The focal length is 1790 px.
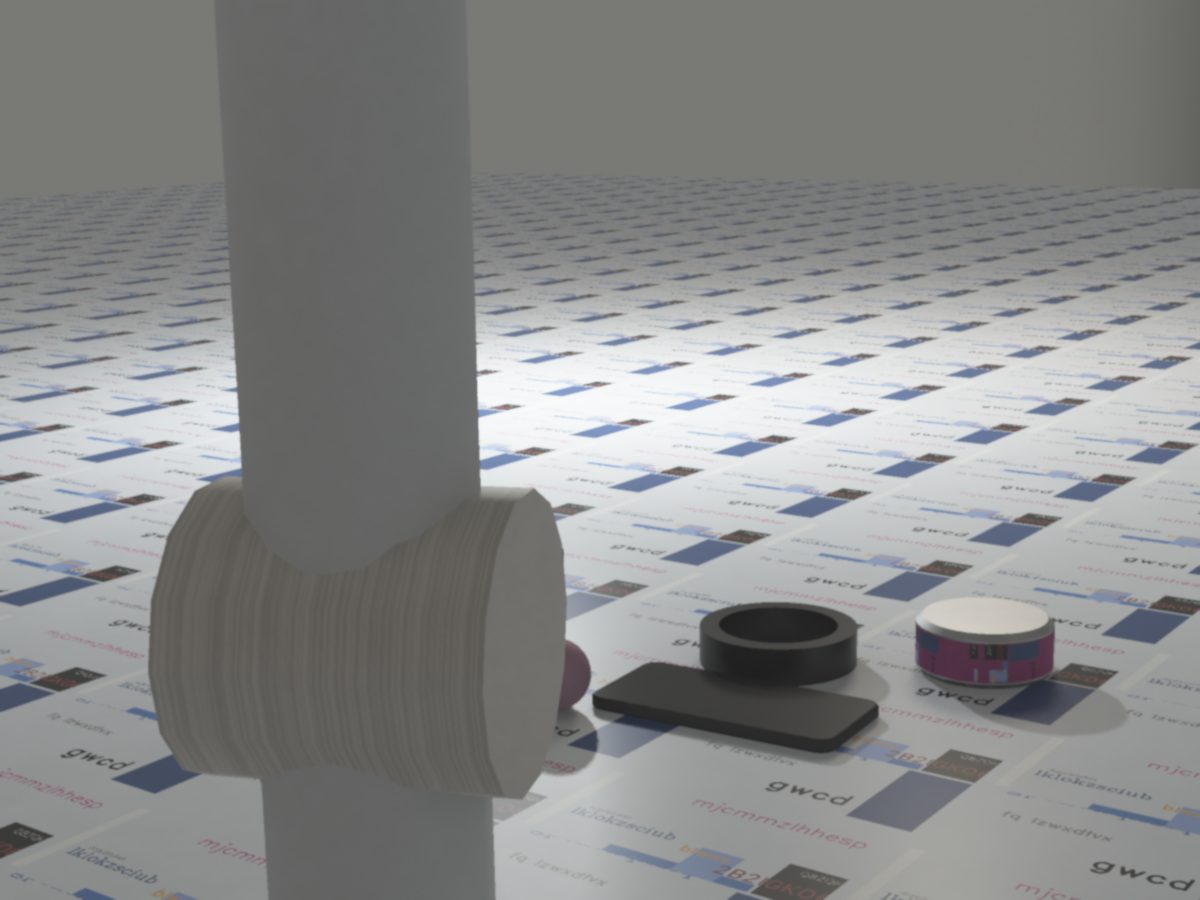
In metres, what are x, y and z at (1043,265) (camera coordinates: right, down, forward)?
(0.837, -0.348, 3.380)

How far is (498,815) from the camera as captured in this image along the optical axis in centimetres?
91.5

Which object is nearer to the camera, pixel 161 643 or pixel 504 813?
pixel 161 643

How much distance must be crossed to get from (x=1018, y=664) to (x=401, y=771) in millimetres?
571

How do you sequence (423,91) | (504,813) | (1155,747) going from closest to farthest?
(423,91), (504,813), (1155,747)

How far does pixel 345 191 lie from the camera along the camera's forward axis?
57.3 centimetres

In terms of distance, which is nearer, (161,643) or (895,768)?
(161,643)

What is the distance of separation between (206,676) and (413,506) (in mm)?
91

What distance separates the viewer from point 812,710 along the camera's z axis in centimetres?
103.3

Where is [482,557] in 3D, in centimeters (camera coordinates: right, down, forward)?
(-3.9, 3.6, 59.2)

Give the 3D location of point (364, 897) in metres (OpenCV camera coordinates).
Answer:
(-0.082, 0.156, 0.623)

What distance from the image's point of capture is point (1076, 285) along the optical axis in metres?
3.066

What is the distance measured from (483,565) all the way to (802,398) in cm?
149.6

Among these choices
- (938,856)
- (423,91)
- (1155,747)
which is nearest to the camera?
(423,91)

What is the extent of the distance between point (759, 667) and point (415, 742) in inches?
20.82

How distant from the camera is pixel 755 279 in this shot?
3236 mm

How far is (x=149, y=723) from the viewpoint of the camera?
41.51 inches

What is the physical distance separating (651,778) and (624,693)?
0.113 meters

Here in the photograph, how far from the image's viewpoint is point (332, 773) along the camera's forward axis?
0.614m

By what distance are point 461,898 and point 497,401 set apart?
145.1 centimetres

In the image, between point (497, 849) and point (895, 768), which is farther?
point (895, 768)

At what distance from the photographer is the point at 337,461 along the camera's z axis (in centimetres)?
59.2

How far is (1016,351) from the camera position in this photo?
2.369 metres
